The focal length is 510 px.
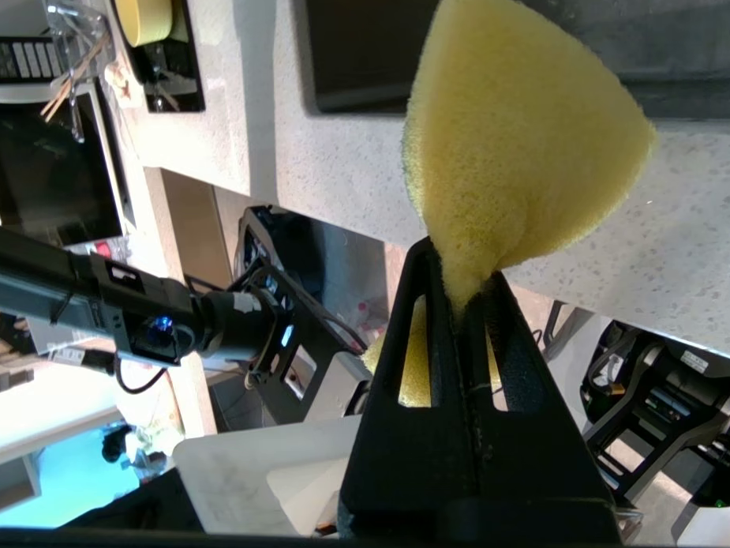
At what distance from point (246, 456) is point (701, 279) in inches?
11.89

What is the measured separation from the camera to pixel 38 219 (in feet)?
4.282

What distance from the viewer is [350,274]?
2.209 m

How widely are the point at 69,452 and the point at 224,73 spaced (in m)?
5.430

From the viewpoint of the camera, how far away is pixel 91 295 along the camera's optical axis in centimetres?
50.1

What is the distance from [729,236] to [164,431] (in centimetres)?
180.0

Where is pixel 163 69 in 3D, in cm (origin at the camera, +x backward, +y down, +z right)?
(-83.1, -32.5, -31.9)

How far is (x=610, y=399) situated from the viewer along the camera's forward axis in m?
1.015

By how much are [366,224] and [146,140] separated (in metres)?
0.776

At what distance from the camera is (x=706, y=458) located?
3.153ft

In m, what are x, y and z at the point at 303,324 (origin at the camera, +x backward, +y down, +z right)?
(-0.648, 0.064, -0.076)

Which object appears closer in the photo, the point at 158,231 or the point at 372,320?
the point at 158,231

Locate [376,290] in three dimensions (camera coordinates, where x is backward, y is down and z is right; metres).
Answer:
(-2.066, 0.068, 0.051)

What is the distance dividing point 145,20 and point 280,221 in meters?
1.620

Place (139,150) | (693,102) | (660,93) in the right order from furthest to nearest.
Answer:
(139,150) > (660,93) > (693,102)

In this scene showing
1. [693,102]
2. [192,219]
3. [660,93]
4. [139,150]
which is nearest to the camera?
[693,102]

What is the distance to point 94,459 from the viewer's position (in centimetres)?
500.7

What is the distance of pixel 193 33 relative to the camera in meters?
0.686

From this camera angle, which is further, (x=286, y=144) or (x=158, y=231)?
(x=158, y=231)

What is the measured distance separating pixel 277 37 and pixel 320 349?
1.127 ft

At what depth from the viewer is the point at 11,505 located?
464.7 centimetres

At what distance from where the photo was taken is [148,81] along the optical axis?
0.910 metres
